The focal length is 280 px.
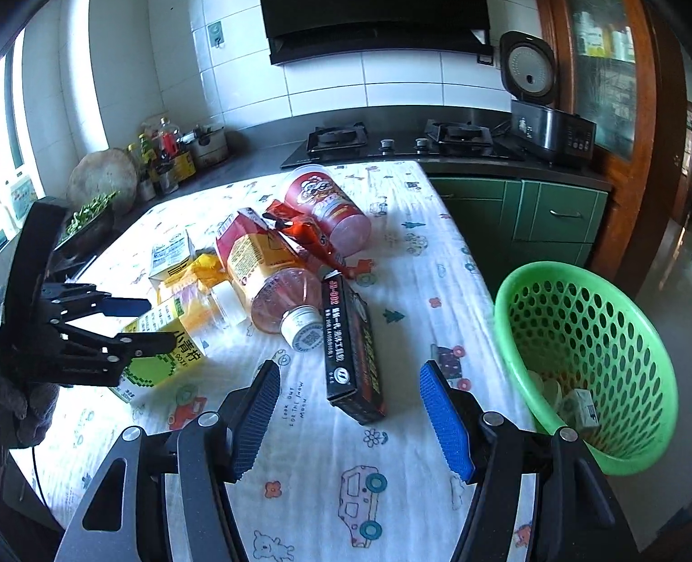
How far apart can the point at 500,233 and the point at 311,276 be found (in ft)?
2.508

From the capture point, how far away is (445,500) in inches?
4.64

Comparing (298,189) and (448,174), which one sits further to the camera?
(448,174)

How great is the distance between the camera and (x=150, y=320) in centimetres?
19.4

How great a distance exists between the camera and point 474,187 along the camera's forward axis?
2.268 feet

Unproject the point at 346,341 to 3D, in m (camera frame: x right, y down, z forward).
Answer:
(0.000, 0.037, 0.171)

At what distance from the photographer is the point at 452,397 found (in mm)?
85

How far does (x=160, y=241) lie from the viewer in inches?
18.50

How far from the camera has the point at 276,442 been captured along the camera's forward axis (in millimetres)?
162

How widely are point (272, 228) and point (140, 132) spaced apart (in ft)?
3.910

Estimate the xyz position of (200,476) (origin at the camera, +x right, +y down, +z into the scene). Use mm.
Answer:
(-35, 46, 48)

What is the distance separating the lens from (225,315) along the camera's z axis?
224 mm

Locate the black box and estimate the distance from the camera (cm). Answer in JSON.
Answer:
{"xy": [353, 349], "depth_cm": 16.6}

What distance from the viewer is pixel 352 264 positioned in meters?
0.311

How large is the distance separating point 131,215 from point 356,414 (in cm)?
102.9

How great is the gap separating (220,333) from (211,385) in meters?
0.060

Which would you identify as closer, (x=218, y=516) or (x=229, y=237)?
(x=218, y=516)

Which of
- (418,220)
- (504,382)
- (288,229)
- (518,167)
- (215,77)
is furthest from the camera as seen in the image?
(215,77)
